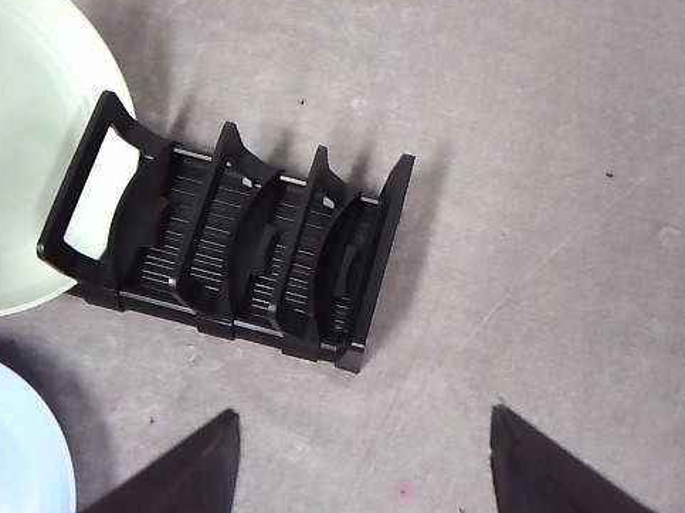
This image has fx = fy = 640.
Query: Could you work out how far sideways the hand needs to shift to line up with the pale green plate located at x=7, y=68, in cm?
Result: left: 21.0 centimetres
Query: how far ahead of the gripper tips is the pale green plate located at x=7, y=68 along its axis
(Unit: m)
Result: 0.293 metres
